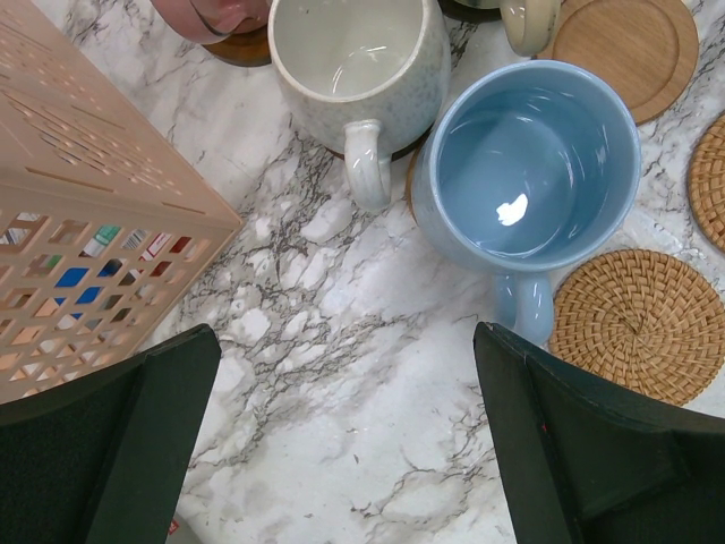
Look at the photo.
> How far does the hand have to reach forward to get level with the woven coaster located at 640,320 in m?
Approximately 0.066 m
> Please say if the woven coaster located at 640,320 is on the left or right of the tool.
Right
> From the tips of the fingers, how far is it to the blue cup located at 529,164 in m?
Approximately 0.179 m
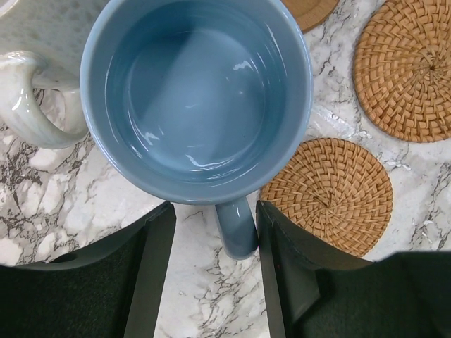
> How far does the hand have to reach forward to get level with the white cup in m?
Approximately 0.037 m
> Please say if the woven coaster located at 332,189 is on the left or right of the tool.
Right
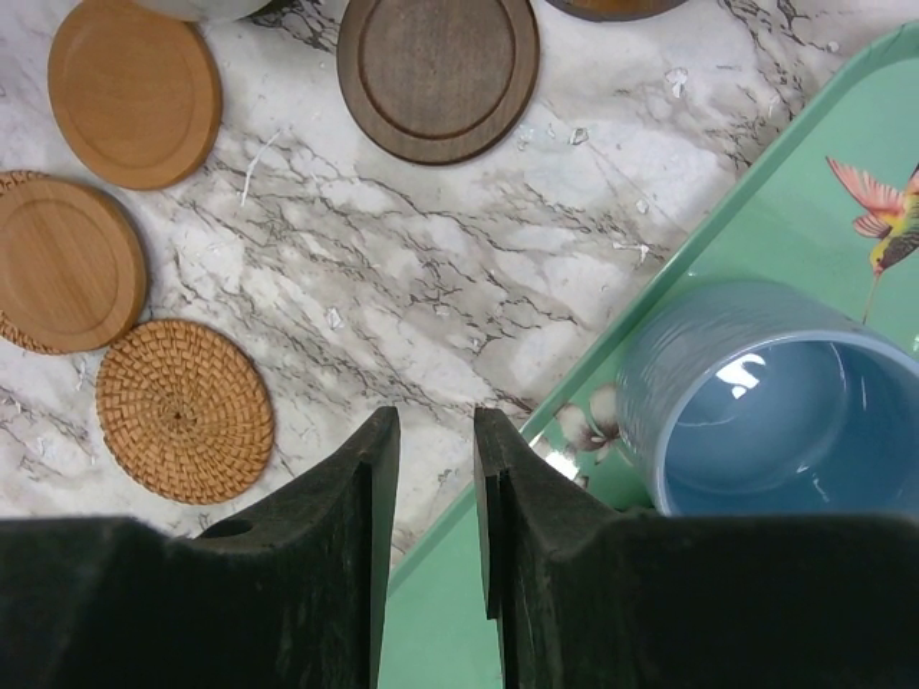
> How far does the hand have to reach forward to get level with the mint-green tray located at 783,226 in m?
Approximately 0.108 m
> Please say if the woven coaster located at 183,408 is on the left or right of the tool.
Left
